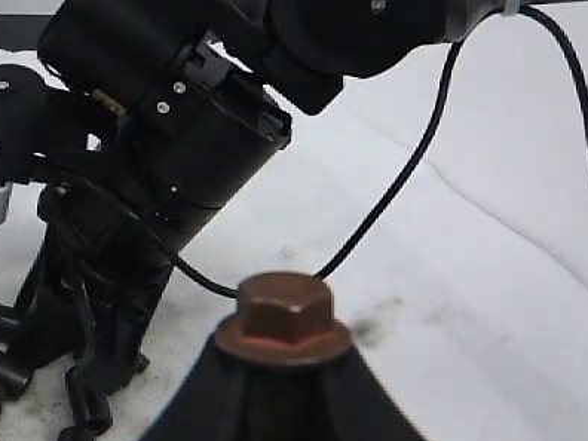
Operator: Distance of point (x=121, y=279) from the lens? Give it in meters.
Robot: ~0.329 meters.
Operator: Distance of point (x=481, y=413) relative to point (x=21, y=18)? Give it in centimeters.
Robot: ~53.4 centimeters.
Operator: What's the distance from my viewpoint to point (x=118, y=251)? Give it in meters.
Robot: ~0.325 meters.
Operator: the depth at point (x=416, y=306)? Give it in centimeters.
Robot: ~60.9 centimeters.
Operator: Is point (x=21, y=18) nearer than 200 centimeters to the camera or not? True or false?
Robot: True.
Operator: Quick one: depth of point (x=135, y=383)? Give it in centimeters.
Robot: ~41.0 centimeters.
